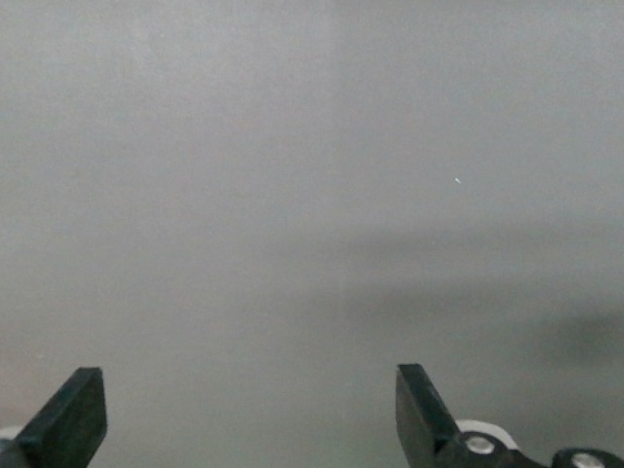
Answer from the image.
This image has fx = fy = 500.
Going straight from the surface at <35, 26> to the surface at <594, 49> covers 24 inches.
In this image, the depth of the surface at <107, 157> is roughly 22 inches.
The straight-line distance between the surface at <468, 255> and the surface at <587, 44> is 10 inches.
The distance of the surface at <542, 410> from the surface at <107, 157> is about 24 inches.
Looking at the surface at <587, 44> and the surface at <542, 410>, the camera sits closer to the surface at <587, 44>.
